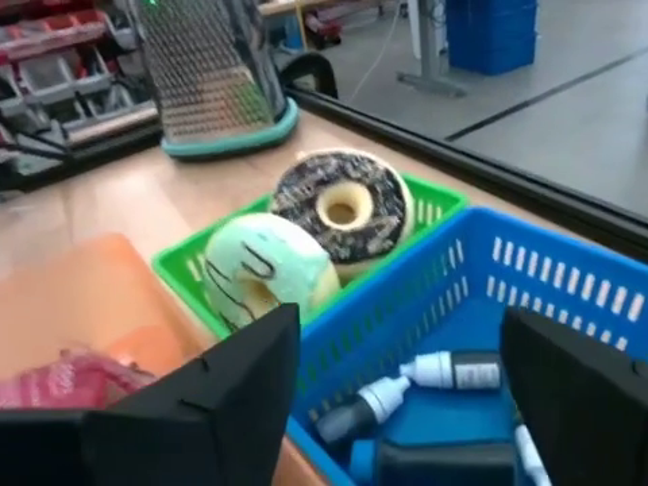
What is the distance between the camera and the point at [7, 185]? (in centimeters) 50.9
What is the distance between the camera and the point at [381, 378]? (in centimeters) 22.0
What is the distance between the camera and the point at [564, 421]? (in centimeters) 7.4
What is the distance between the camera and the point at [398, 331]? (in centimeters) 22.1
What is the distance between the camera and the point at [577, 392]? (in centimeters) 7.0
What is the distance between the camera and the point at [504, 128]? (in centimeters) 226.3
